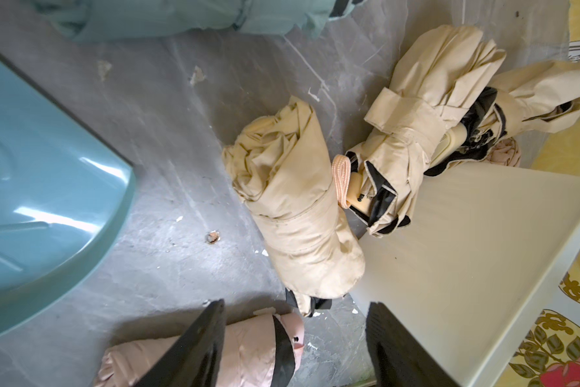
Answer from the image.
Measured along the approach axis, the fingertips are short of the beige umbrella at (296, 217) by 4.8 centimeters.
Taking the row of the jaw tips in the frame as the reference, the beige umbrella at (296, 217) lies above it.
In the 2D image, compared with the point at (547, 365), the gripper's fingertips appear higher.
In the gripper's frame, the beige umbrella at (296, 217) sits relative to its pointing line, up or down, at 1.5 centimeters up.
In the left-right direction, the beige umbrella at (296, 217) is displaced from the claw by 0.2 centimeters right.
